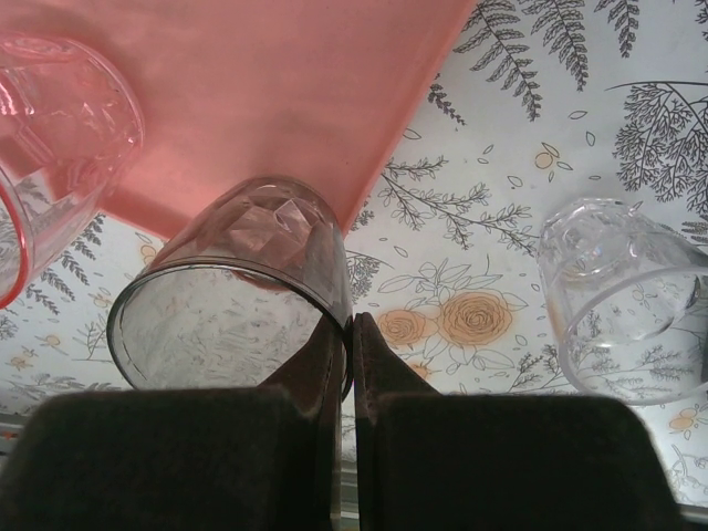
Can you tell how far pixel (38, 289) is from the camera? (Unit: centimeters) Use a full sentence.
Pixel (38, 289) appears at a camera distance of 25.8 centimeters.
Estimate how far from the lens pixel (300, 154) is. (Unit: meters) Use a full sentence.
Relative to the camera, pixel (300, 154) sits at a depth of 0.192 meters.
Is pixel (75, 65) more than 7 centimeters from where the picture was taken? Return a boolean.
True
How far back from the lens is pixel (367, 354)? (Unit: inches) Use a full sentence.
Pixel (367, 354) appears at a camera distance of 4.0 inches.
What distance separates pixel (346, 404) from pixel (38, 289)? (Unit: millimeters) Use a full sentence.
The real-world distance between pixel (346, 404) and pixel (38, 289) is approximately 245 millimeters.
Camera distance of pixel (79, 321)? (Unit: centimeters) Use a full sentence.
The distance from the camera to pixel (79, 321) is 26.9 centimeters.
